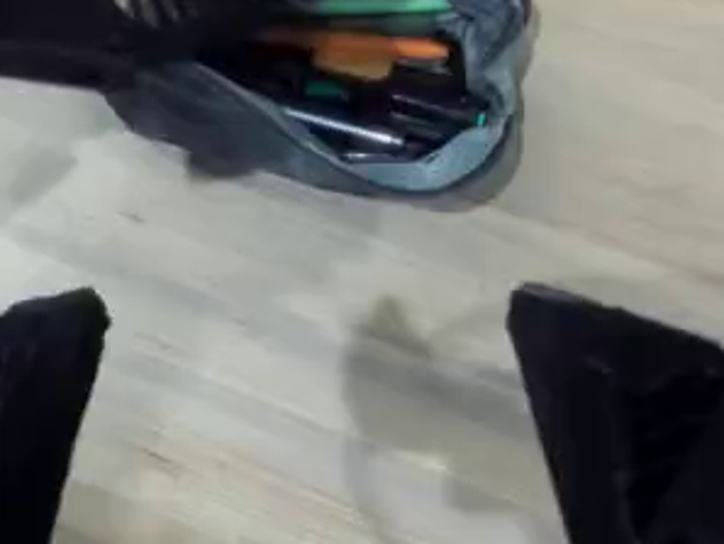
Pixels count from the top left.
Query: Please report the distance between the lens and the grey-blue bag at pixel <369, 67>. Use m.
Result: ~0.46 m
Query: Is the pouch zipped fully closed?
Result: No, it's open
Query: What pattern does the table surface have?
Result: Pale wood grain
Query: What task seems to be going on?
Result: The gripper seems to be putting items into a pouch or taking them out.
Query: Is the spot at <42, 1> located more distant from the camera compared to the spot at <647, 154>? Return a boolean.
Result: False
